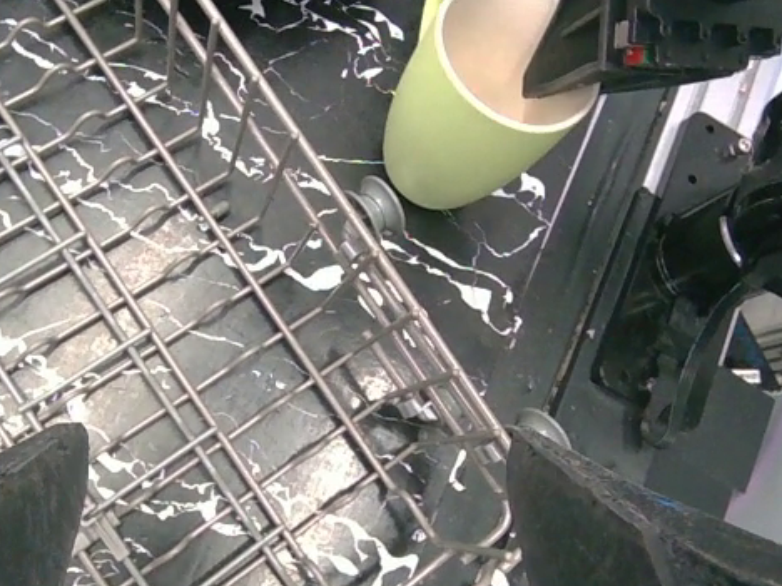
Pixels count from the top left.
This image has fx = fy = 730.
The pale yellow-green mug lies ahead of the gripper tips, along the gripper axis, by 20.4 cm.
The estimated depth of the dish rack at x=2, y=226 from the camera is 35.6 cm.
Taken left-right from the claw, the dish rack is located 14.8 cm to the left.
